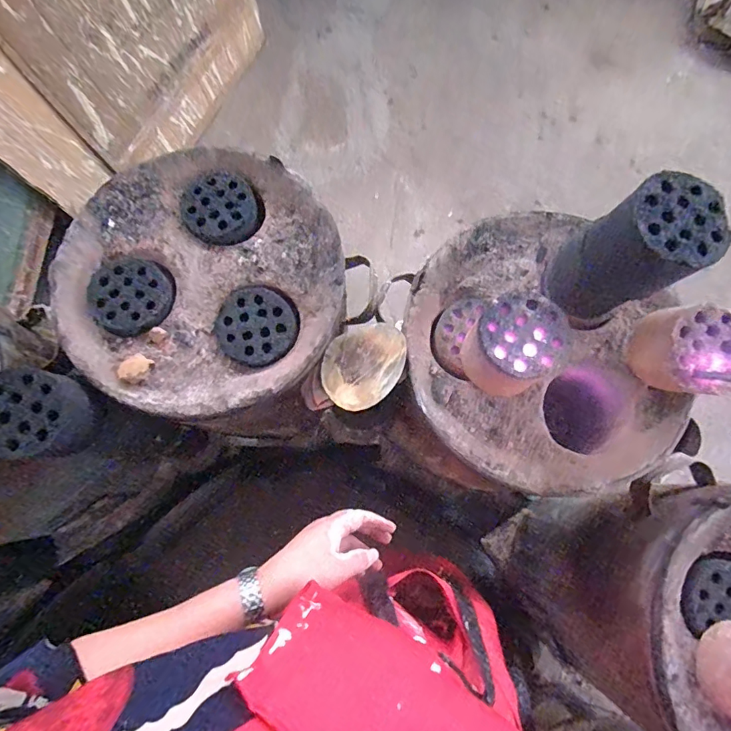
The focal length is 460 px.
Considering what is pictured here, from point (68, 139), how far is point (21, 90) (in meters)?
0.156

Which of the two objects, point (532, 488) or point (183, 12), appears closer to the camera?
point (532, 488)

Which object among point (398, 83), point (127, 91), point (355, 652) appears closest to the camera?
point (355, 652)

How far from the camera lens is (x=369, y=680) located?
0.250 meters

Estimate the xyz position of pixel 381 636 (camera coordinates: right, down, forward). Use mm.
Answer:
(10, 169, 285)

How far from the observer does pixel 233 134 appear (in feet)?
5.327

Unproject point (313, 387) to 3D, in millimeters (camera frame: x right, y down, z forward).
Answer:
(-67, 29, 596)

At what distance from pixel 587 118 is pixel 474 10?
64.1cm

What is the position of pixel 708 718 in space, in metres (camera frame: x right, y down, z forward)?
(0.376, 0.387, 0.502)

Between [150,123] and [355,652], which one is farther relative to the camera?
[150,123]

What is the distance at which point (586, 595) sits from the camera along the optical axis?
775 millimetres

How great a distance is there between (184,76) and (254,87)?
0.885 ft

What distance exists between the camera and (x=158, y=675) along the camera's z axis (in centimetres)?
22.8

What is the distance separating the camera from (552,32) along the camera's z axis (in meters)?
1.809

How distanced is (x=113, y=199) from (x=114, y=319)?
170 millimetres

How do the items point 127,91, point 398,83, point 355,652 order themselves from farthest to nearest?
point 398,83 > point 127,91 > point 355,652

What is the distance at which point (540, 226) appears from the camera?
0.628 meters

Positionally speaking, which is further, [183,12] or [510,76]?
[510,76]

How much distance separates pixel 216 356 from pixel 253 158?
0.275 m

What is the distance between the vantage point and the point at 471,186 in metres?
1.596

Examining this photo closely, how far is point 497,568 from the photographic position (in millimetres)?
990

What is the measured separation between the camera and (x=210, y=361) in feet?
1.916

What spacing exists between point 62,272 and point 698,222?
0.717m
